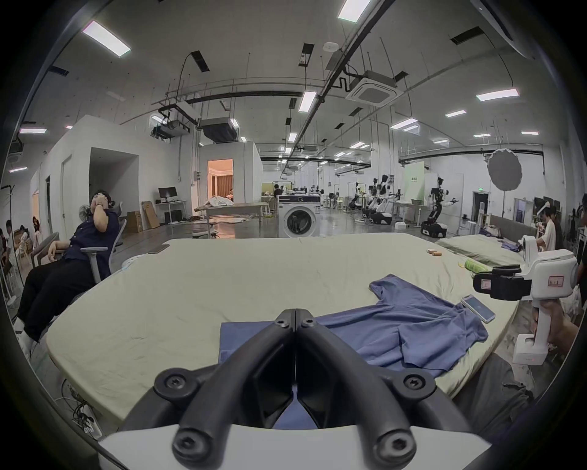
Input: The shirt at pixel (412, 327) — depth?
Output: 12.9 in.
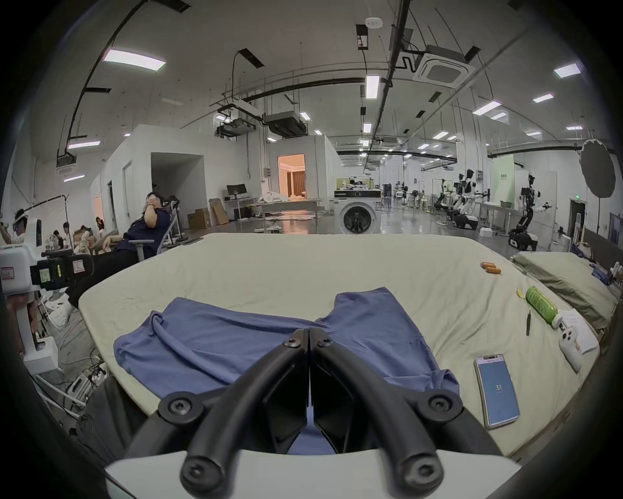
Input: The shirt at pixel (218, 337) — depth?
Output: 13.6 in.
